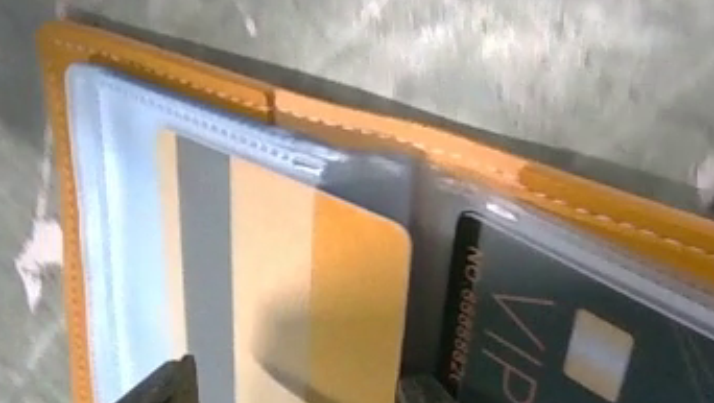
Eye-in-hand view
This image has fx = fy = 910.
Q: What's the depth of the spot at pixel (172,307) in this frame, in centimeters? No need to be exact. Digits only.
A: 17
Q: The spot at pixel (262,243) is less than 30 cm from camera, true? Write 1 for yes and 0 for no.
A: 1
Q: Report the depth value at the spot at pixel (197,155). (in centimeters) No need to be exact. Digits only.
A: 15
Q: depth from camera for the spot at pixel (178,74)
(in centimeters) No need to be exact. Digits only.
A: 16
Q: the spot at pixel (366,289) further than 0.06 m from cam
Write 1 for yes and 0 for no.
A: 1
